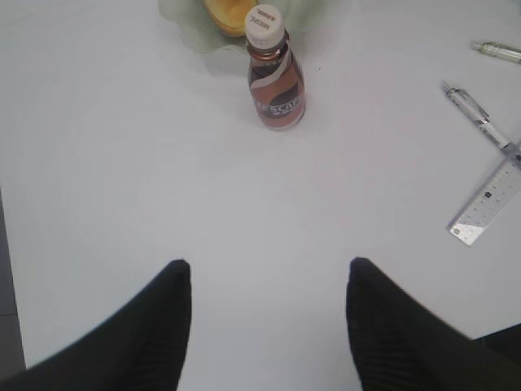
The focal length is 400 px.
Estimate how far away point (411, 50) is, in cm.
47.5
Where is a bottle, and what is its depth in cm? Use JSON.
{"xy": [275, 79], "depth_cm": 37.3}
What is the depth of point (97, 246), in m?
0.470
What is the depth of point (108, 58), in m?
0.535
